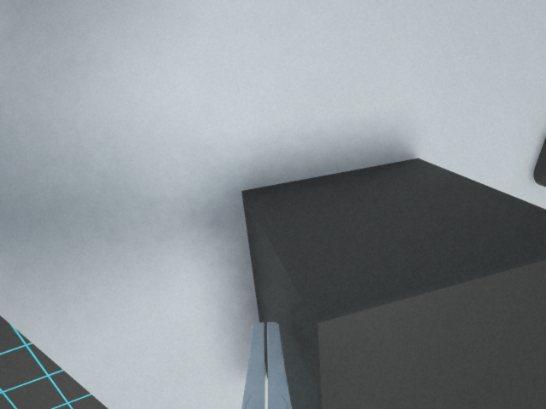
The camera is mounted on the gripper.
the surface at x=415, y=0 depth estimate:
14.4 cm
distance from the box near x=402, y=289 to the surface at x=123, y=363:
14.6 cm
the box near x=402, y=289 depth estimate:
8.5 cm
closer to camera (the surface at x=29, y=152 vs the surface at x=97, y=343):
The surface at x=29, y=152
